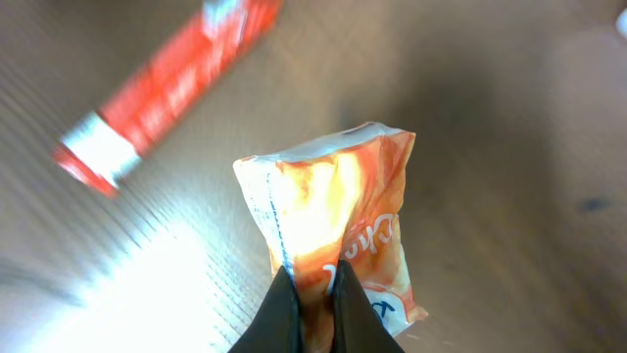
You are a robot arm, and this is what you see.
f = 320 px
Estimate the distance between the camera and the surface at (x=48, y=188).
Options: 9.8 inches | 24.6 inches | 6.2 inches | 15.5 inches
6.2 inches

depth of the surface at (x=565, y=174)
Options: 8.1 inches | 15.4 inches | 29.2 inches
8.1 inches

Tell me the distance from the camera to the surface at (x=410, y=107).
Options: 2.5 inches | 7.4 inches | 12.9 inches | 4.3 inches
7.4 inches

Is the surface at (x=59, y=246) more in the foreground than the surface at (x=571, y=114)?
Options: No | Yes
Yes

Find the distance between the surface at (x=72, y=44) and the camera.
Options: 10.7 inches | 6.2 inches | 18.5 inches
6.2 inches

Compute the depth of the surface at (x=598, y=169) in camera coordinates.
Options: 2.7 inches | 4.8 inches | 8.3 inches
8.3 inches

